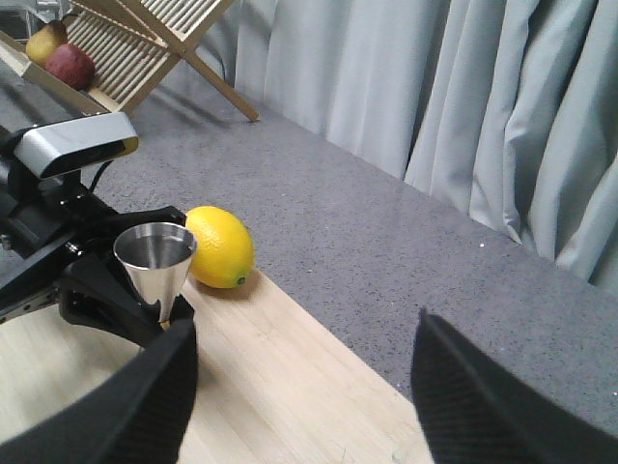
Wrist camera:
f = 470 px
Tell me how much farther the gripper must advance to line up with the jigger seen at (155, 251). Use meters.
approximately 0.174 meters

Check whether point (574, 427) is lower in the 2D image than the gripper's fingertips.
yes

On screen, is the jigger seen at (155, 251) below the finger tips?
no

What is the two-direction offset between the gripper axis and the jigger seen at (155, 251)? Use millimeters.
left 96 millimeters and down 51 millimeters

